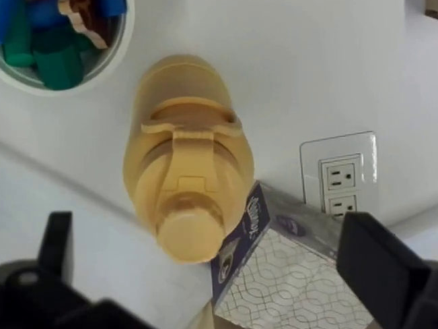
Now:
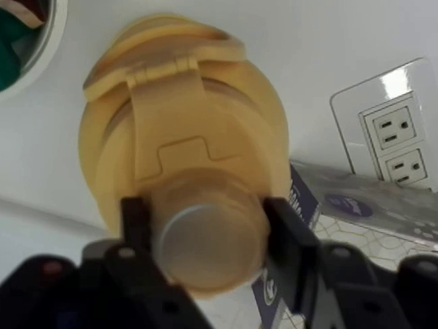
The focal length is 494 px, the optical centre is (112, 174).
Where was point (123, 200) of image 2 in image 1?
[150, 198]
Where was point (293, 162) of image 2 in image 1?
[262, 185]
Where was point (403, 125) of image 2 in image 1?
[347, 176]
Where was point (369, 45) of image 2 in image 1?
[337, 114]
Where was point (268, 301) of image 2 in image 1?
[221, 279]
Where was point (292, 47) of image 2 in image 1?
[281, 102]
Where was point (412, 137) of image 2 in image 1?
[352, 186]
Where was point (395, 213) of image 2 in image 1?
[321, 238]
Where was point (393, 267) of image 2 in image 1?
[309, 274]
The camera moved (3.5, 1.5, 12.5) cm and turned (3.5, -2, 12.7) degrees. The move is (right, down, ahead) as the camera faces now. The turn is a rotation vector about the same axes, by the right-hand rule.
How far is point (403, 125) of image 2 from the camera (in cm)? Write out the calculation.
Same point in image 1: (347, 176)
Lens distortion: small
Without the rotation = (347, 176) rotated by (-3.5, 2, -12.7) degrees = (366, 152)
Disparity in x = 366 - 403 = -37 px
Pixels from centre = 366 - 112 = 254 px
Depth = (focal length * move right - pixels from centre * move ahead) / disparity = (494 * 3.5 - 254 * 12.5) / (-37) = (1729 - 3175) / (-37) = -1446 / (-37) = 39.1 cm
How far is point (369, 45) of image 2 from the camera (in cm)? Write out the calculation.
Same point in image 1: (337, 114)
Lens distortion: small
Without the rotation = (337, 114) rotated by (-3.5, 2, -12.7) degrees = (340, 93)
Disparity in y = 93 - 45 = 48 px
Pixels from centre = 93 - 174 = -81 px
Depth = (focal length * move down - pixels from centre * move ahead) / disparity = (494 * 1.5 - (-81) * 12.5) / 48 = (741 - (-1012.5)) / 48 = 1753.5 / 48 = 36.5 cm
